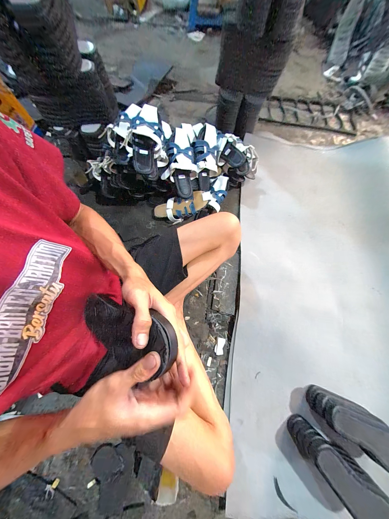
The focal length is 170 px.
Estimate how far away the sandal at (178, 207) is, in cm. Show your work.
Edges: (154, 217), (211, 196)
True size ≈ 25.0 cm
Size in the image = √((211 − 154)² + (217 − 196)²) = 61 px
Depth = focal length × true size / size in the image = 170 × 25.0 / 61 = 69.7 cm
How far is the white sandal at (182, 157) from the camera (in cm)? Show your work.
Edges: (181, 124), (189, 198)
True size ≈ 27.7 cm
Size in the image = √((189 − 181)² + (198 − 124)²) = 74 px
Depth = focal length × true size / size in the image = 170 × 27.7 / 74 = 63.6 cm
